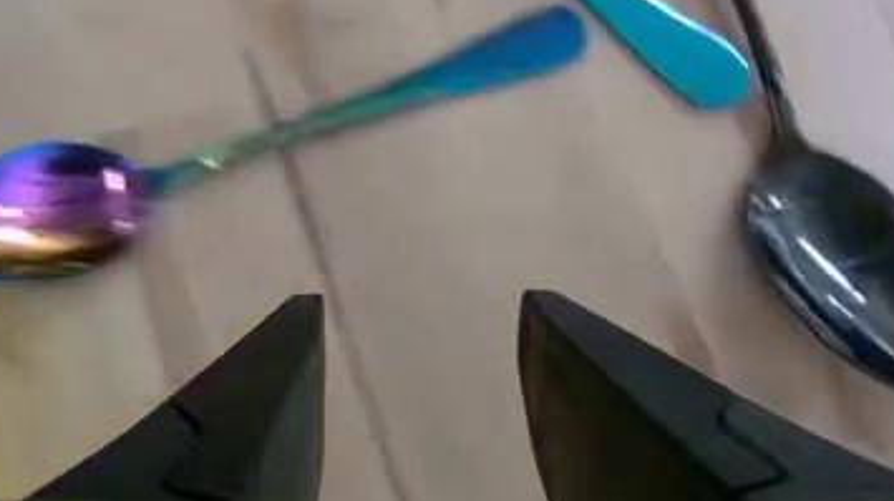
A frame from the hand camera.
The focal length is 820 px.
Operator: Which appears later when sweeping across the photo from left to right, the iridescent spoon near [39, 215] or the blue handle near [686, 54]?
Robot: the blue handle
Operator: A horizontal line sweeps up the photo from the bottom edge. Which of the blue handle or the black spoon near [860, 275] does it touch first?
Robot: the black spoon
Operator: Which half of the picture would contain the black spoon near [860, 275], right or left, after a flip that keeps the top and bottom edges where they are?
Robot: left
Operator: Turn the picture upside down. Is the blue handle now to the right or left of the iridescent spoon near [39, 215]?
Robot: left
